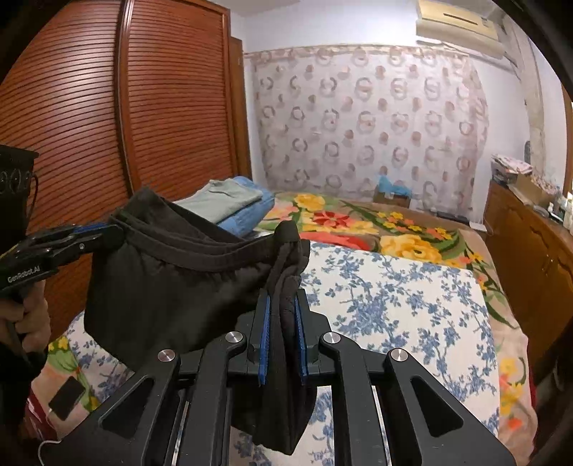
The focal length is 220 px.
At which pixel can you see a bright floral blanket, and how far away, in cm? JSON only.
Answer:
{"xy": [376, 229], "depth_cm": 106.8}

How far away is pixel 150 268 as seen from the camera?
153 mm

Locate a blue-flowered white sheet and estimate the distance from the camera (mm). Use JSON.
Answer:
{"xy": [394, 298], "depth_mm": 304}

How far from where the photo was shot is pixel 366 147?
69.41 inches

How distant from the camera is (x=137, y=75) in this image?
586 millimetres

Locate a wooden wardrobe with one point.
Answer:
(107, 108)

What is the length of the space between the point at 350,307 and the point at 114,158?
0.96m

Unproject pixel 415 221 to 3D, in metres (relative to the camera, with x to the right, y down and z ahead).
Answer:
(0.783, -0.094, 1.115)

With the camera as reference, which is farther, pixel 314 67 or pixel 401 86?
pixel 314 67

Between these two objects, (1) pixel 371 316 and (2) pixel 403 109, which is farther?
(2) pixel 403 109

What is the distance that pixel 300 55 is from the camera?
5.113 feet

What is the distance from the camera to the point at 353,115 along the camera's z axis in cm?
167.5

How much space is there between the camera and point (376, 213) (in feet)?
4.05

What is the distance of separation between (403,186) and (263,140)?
1.47 m

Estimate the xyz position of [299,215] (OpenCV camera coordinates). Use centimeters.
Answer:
(10.3, -12.5, 123.4)

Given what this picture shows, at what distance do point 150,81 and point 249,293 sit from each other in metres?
1.04

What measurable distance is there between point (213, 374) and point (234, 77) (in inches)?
58.70

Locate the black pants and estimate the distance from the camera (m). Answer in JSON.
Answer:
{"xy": [172, 287], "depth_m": 0.151}

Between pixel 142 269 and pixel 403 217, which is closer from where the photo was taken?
pixel 142 269

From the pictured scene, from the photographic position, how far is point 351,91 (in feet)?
5.16

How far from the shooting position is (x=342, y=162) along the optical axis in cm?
192.7
